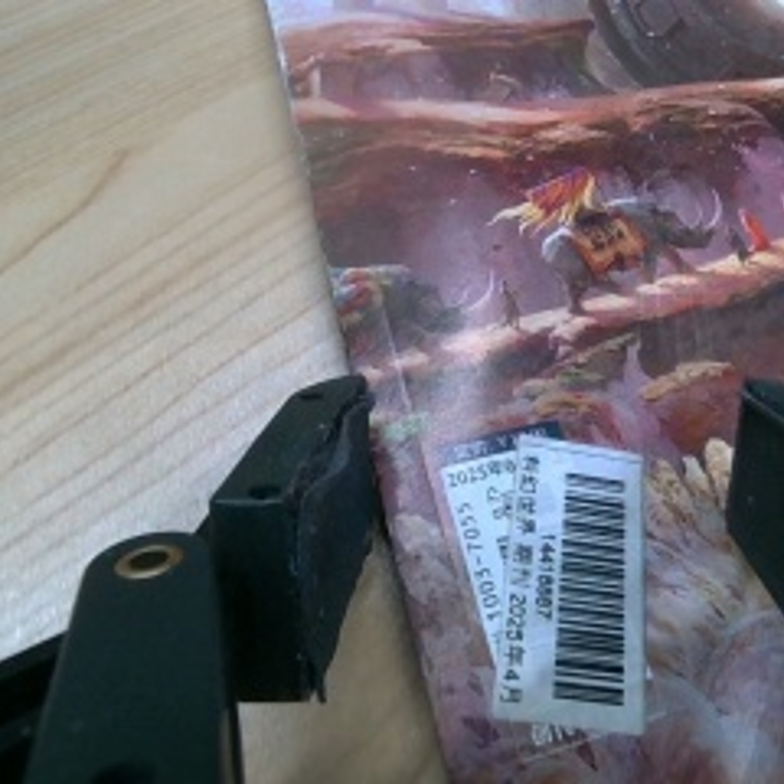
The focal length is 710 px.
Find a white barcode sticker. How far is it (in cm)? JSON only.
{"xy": [573, 661], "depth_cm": 8.6}
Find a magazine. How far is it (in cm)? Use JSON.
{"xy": [664, 197], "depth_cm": 12.9}
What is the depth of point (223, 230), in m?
0.131
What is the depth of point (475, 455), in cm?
9.5
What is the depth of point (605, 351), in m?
0.105
